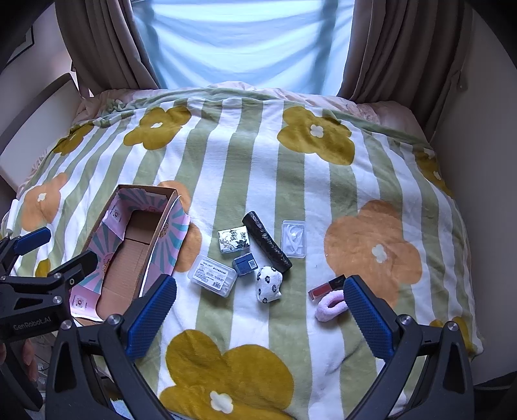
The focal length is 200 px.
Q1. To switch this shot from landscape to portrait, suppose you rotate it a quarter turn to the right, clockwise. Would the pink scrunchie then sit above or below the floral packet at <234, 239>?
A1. below

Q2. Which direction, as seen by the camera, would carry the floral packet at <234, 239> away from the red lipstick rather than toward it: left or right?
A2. left

